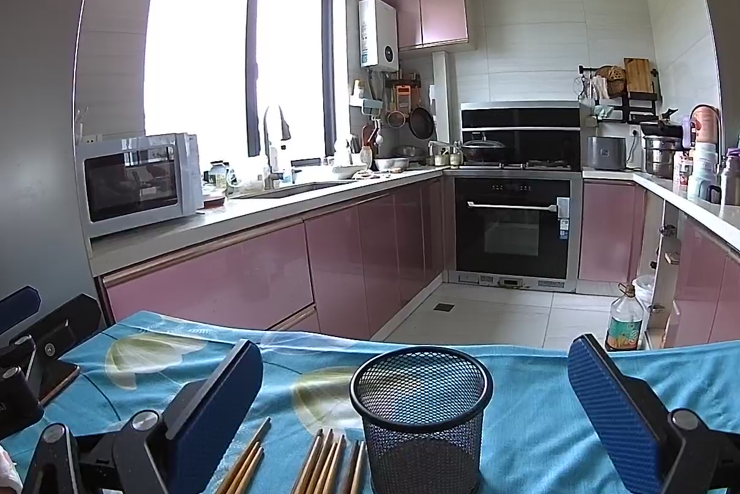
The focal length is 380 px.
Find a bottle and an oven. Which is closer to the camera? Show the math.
Bottle: pixel (622, 326), depth ≈ 150.1 cm
Oven: pixel (512, 225), depth ≈ 236.6 cm
Comparison: 150.1 < 236.6
Answer: bottle
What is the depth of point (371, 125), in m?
2.514
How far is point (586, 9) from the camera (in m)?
2.261
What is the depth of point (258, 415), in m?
0.317
